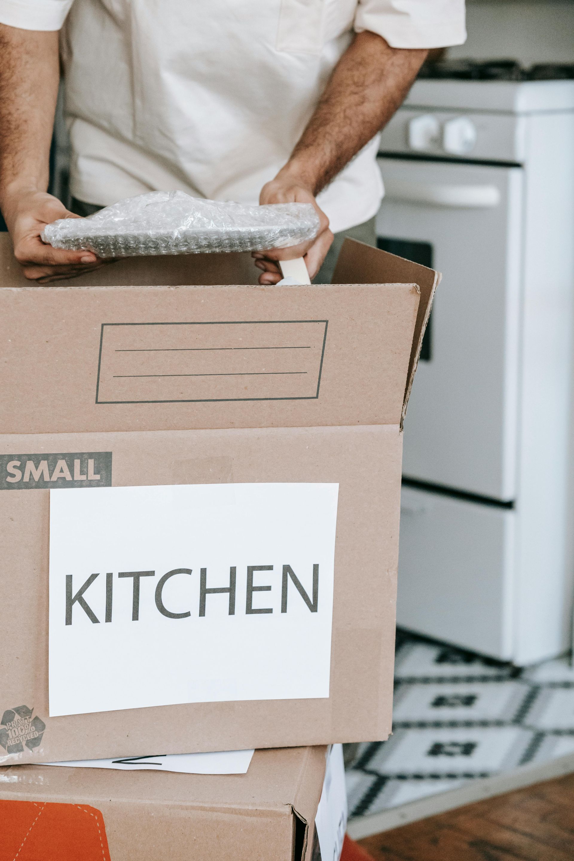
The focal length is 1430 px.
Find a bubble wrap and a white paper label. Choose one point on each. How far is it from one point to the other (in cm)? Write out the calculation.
Bubble wrap: pixel (184, 227), depth ≈ 144.0 cm
White paper label: pixel (188, 594), depth ≈ 147.8 cm
Offset in the image plane ≈ 37.4 cm
Depth offset = 147.8 - 144.0 = 3.8 cm
Straight-line distance = √(offset in the image plane² + depth offset²) = √(37.4² + 3.8²) = 37.6 cm
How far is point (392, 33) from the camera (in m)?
1.98
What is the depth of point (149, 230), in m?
1.44
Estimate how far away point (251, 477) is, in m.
1.48
